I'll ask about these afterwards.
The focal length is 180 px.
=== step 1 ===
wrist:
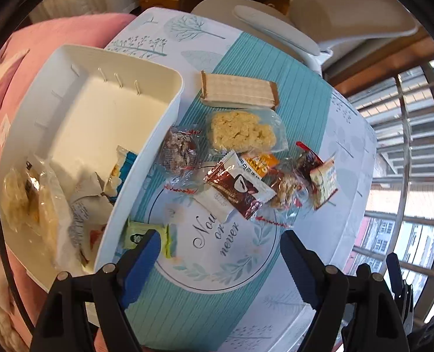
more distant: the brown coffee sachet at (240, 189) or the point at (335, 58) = The point at (335, 58)
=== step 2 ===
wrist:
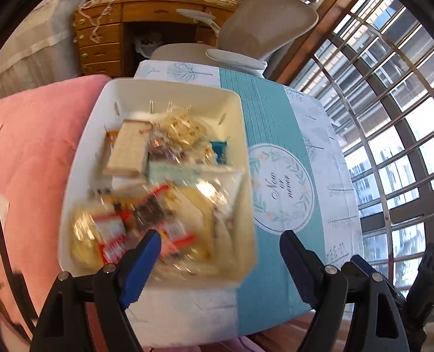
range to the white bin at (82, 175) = 208 mm
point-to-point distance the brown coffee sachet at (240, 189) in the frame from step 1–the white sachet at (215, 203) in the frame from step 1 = 38 mm
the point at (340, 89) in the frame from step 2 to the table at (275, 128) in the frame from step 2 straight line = 535 mm
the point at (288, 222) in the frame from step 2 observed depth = 339 mm
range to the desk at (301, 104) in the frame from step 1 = 289 mm
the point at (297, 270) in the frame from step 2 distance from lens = 82 mm
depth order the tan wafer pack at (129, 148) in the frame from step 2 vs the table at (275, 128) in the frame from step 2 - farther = The table
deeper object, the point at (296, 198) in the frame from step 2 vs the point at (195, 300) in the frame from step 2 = The point at (296, 198) in the frame from step 2
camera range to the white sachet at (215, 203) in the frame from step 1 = 232 mm
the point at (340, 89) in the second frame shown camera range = 611 mm
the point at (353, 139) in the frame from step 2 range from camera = 587 mm
